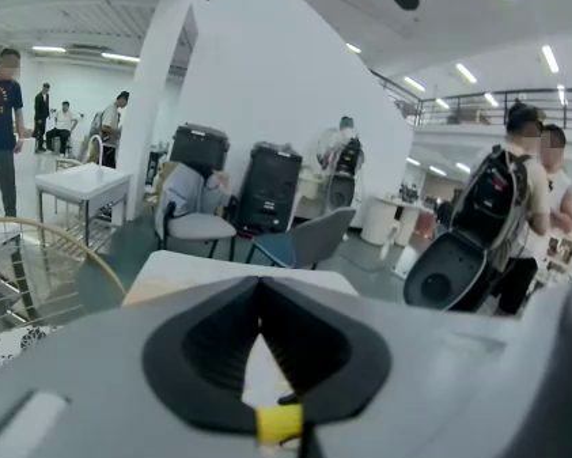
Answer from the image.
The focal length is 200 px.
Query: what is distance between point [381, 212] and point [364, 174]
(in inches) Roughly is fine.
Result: Just about 27 in.
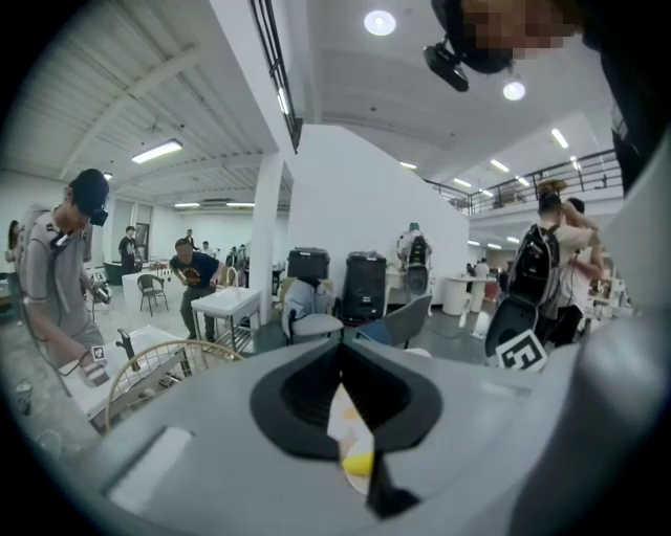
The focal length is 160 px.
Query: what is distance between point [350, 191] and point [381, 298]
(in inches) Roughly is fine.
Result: Just about 77 in.
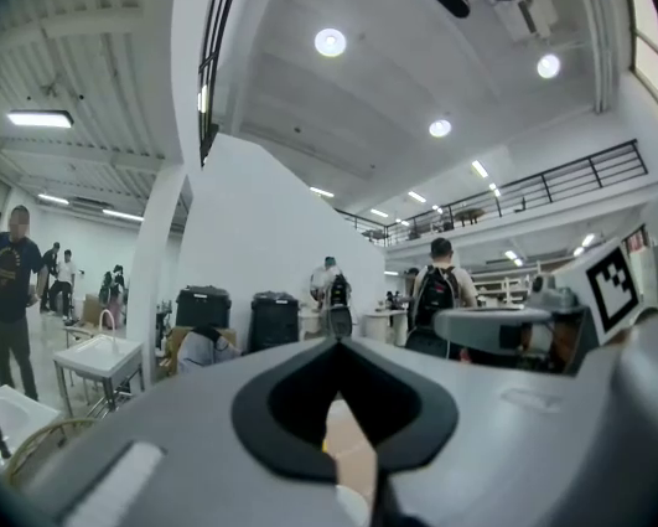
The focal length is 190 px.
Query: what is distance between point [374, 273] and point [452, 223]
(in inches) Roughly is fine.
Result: Just about 122 in.
